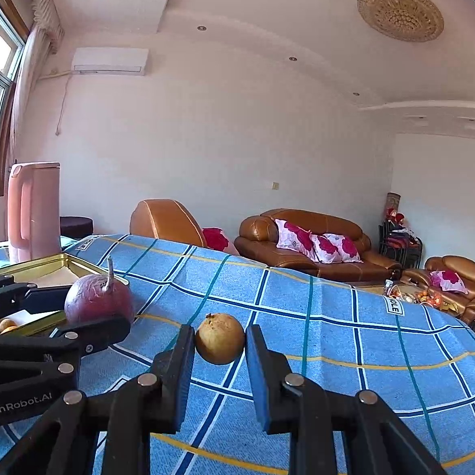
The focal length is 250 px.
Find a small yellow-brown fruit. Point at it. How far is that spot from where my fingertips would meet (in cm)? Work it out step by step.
Where the fingertips would meet: at (219, 336), depth ~ 12.9 cm
Small yellow-brown fruit: at (220, 339), depth ~ 11.0 cm
Ahead = object depth - fingertip depth = 11.0 - 12.9 = -1.9 cm
Right of the fingertips ~ 0.0 cm
Down from the fingertips ~ -0.4 cm
Straight-line distance = sqrt(ahead**2 + right**2 + down**2) = sqrt((-1.9)**2 + 0.0**2 + (-0.4)**2) = 1.9 cm
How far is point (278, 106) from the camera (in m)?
2.491
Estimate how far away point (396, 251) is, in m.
2.986
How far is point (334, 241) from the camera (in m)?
2.651
